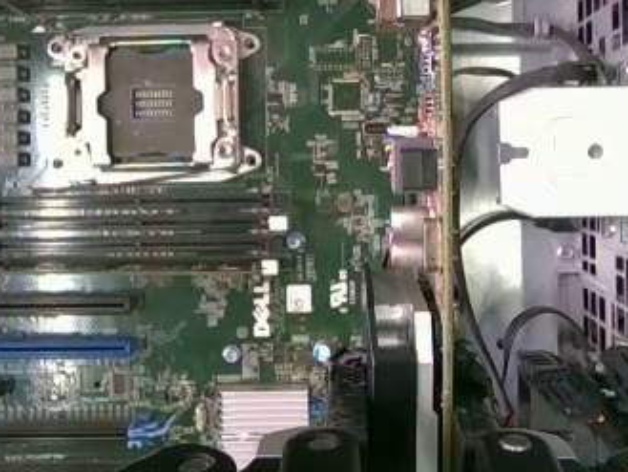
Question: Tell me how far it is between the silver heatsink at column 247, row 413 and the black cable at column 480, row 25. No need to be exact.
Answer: Somewhere around 22 cm.

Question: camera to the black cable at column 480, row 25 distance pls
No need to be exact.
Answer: 37 cm, roughly.

